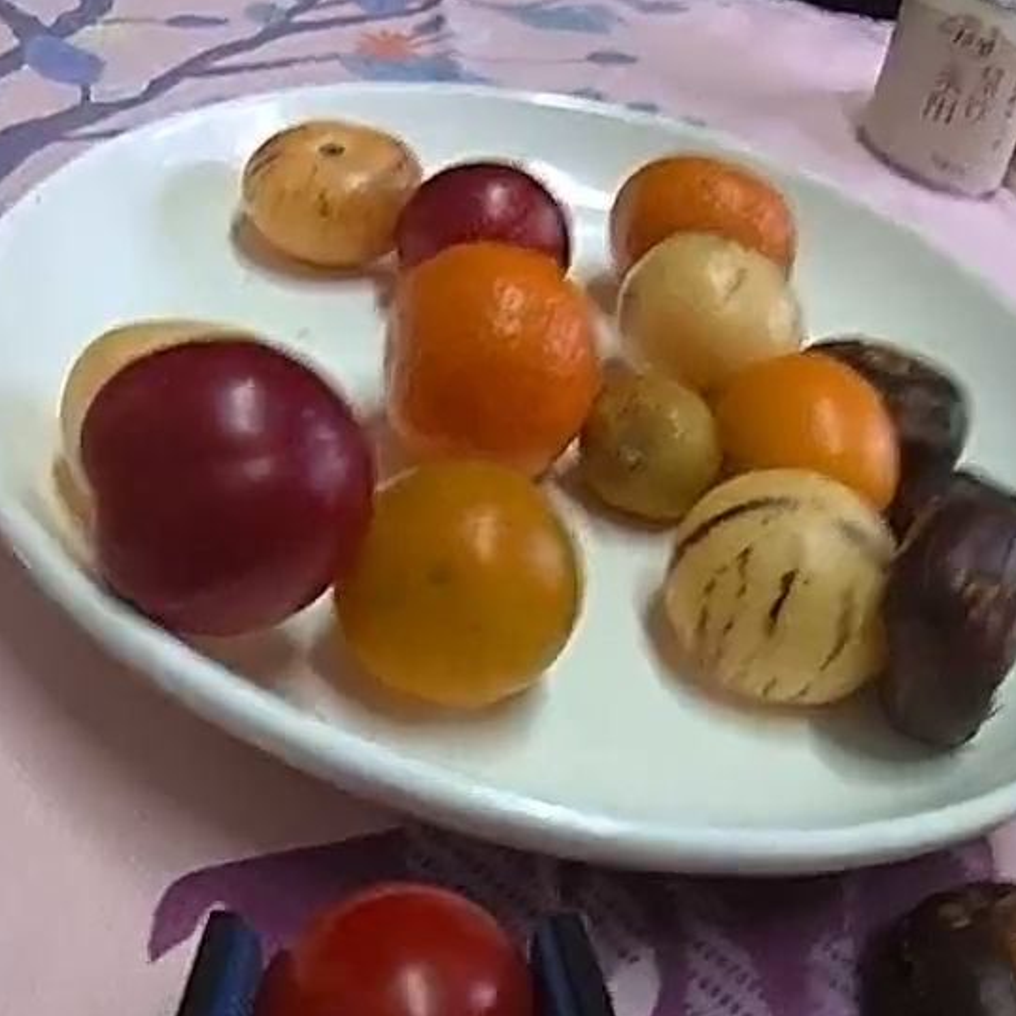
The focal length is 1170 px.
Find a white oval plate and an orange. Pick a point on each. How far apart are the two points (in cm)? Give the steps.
White oval plate: at (610, 762), depth ~ 18.3 cm
Orange: at (495, 327), depth ~ 19.8 cm
Offset in the image plane ~ 7.6 cm
Depth offset = 19.8 - 18.3 = 1.5 cm
Distance = sqrt(offset in the image plane**2 + depth offset**2) = sqrt(7.6**2 + 1.5**2) = 7.7 cm
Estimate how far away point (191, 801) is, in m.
0.179
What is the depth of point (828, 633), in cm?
17.6
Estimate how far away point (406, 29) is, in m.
0.422
